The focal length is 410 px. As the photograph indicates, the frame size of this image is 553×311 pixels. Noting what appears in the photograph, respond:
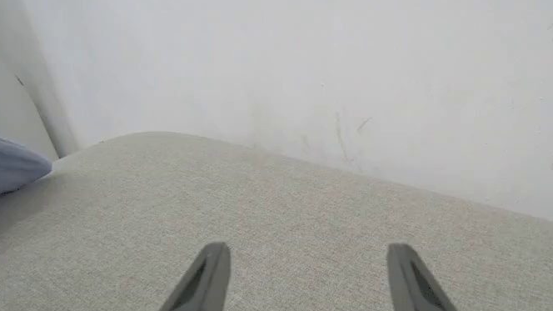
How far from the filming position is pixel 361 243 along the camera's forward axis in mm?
283

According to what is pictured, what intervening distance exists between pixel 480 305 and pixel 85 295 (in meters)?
0.242

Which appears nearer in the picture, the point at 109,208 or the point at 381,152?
the point at 109,208

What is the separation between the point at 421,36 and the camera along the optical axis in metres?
0.432

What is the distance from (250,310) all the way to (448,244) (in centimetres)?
14.6

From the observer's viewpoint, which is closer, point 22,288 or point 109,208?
point 22,288

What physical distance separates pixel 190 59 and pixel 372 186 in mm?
404

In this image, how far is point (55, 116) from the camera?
3.376ft

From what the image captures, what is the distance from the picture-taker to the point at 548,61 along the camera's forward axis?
36.8 centimetres

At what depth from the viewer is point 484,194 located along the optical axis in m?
0.459

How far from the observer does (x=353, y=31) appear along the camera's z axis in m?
0.479

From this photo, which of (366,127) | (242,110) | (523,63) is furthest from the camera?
(242,110)

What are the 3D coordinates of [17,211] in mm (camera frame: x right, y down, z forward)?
(-228, 50, 376)

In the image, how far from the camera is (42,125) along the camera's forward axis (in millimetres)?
1004

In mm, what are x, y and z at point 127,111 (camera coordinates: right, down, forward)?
(-288, -83, 841)

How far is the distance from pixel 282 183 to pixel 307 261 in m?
0.130

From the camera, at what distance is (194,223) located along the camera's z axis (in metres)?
0.326

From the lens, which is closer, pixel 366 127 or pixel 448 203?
pixel 448 203

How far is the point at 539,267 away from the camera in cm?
24.9

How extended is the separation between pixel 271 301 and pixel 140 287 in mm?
87

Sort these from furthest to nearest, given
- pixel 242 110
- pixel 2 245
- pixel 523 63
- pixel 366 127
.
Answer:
1. pixel 242 110
2. pixel 366 127
3. pixel 523 63
4. pixel 2 245

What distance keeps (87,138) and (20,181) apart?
612 millimetres

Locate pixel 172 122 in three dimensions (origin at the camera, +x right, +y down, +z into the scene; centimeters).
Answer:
(-18.4, -5.7, 76.8)
